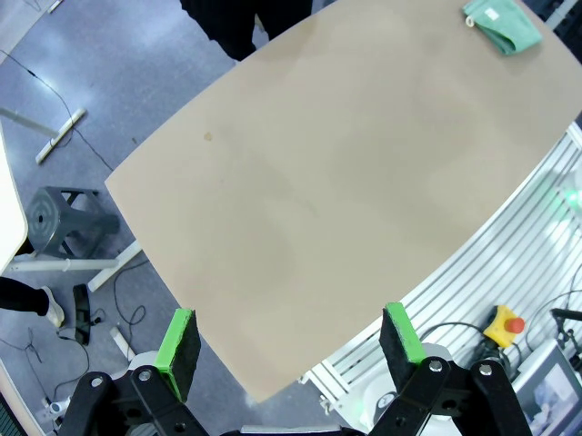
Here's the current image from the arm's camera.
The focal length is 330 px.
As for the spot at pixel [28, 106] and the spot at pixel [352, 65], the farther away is the spot at pixel [28, 106].
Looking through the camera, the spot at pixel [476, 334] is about 68.2 centimetres away.
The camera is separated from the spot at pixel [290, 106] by 64.7 centimetres.
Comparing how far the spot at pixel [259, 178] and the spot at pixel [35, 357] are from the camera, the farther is the spot at pixel [35, 357].
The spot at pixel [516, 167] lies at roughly 58.1 centimetres from the camera.
